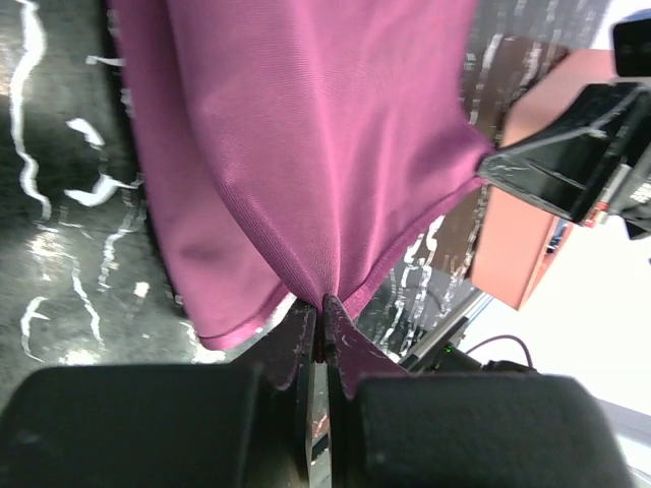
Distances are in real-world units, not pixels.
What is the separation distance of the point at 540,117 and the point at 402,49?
0.816ft

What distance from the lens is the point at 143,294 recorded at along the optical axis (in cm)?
16.9

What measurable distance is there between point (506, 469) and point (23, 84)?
0.14 m

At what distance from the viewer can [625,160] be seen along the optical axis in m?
0.28

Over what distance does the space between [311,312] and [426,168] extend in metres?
0.18

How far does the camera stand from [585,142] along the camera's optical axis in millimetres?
284

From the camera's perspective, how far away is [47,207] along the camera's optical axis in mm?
126

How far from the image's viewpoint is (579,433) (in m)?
0.03

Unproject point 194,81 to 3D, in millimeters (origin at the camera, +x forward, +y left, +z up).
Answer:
(142, 48, 60)

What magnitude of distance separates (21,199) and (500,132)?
17.13 inches

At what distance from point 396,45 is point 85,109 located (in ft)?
0.56

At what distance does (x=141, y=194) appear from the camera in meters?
0.15

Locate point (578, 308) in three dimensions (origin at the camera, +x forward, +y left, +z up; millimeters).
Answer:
(758, -485, -117)

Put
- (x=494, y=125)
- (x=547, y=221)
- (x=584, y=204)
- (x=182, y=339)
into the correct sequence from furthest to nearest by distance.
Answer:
(x=547, y=221), (x=494, y=125), (x=584, y=204), (x=182, y=339)

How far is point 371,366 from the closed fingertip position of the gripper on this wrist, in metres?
0.07

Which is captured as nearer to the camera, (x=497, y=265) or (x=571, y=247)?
(x=497, y=265)

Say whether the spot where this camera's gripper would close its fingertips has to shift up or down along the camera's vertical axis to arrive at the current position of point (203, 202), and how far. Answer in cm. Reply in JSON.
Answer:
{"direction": "up", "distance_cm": 3.8}

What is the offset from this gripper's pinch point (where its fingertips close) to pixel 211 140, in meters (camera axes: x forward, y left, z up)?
(0.001, 0.042, 0.060)

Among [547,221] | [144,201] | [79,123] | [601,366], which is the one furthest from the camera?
[601,366]

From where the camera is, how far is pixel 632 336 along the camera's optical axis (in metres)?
0.71

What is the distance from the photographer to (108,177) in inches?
5.38

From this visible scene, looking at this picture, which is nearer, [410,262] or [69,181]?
[69,181]

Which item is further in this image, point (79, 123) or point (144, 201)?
point (144, 201)

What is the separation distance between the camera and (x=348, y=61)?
20.2cm

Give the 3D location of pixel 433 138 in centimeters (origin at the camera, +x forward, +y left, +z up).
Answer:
(27.6, -7.4, 7.6)

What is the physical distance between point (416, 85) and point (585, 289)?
0.67m

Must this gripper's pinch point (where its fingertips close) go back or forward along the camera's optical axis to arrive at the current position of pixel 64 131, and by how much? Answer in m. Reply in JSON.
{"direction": "back", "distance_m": 0.028}
